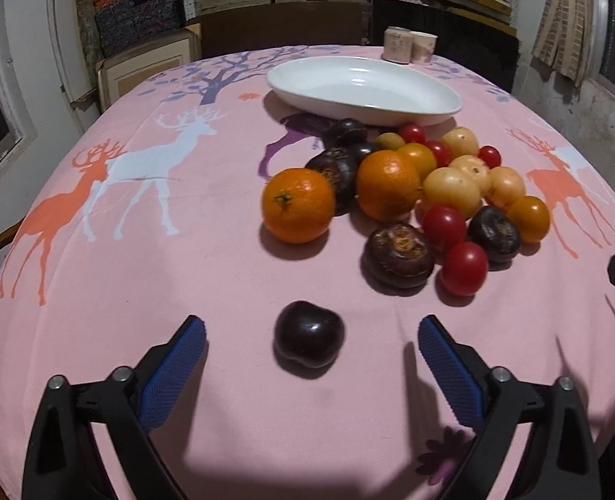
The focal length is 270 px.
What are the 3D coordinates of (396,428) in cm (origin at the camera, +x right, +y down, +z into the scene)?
(4.0, 8.2, 9.8)

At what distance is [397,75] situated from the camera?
1.149 feet

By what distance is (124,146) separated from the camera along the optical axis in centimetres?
25.4

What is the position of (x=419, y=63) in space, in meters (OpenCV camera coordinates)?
(0.268, -0.445, 0.483)

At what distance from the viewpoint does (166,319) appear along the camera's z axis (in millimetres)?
134

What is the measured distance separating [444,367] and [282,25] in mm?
1470

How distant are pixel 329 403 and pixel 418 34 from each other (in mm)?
703

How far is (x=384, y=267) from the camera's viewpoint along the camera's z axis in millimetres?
138

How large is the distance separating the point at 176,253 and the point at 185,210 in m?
0.04

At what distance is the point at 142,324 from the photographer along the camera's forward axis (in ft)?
0.43

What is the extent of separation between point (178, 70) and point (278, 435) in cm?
72.4

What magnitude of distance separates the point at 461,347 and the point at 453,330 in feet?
0.19

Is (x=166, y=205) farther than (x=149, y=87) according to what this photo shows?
No

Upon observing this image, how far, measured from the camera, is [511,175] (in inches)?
6.82

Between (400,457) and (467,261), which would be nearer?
(400,457)

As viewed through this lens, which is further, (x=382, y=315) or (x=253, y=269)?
(x=253, y=269)

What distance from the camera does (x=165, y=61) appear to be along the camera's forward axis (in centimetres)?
96.5

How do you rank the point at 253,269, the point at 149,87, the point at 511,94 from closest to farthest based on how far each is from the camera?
1. the point at 253,269
2. the point at 149,87
3. the point at 511,94

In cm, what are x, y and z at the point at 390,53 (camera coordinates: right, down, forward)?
(18.8, -44.6, 46.8)

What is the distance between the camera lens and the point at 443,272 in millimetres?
135

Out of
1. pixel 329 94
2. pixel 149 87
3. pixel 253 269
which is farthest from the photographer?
pixel 149 87

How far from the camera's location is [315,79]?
0.34 meters

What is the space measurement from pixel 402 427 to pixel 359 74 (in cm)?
45.4
